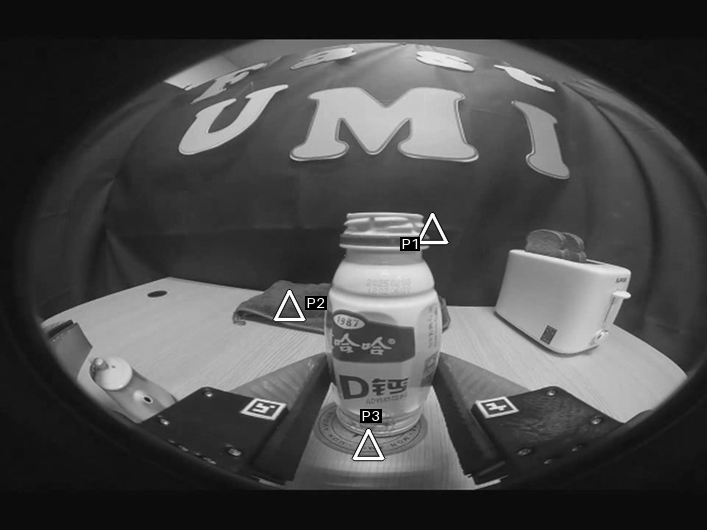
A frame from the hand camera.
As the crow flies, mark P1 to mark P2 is 32.3 centimetres.
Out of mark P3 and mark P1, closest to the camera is mark P3.
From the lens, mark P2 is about 38.1 centimetres away.
